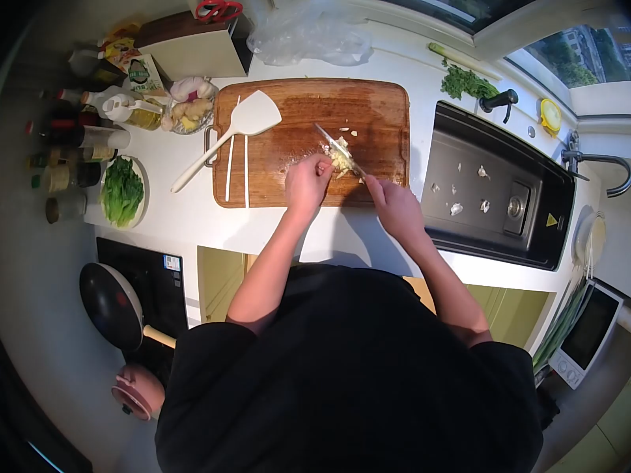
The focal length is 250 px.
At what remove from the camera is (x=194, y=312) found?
71.0 centimetres

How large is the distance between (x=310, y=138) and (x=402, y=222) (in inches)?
10.44

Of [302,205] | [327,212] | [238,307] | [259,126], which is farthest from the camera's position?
[327,212]

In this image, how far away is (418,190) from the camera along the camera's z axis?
544 mm

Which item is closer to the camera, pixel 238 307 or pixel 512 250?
pixel 238 307

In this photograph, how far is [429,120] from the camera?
49.2 cm

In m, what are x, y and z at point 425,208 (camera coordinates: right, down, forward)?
(0.363, -0.094, 0.746)

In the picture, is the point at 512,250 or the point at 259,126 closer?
the point at 259,126

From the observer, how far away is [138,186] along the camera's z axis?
0.51 meters

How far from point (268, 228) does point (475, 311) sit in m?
0.46

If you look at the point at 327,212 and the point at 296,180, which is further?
the point at 327,212

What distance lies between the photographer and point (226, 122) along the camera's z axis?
1.586 ft

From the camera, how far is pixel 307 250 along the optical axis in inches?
22.94

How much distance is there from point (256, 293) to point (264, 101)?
39.4 centimetres

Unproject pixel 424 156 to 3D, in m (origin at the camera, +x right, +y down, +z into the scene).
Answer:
(0.256, -0.194, 0.518)

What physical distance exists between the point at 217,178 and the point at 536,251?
4.095ft

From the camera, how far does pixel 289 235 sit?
1.404 ft

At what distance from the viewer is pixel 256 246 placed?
0.56m

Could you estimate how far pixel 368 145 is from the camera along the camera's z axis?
0.49m

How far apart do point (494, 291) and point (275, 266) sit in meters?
1.29

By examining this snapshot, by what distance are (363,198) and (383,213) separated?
144mm

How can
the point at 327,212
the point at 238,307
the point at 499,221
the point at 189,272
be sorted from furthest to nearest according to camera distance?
the point at 499,221
the point at 189,272
the point at 327,212
the point at 238,307

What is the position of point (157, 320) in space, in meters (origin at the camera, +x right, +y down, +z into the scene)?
(-0.563, 0.289, 0.696)
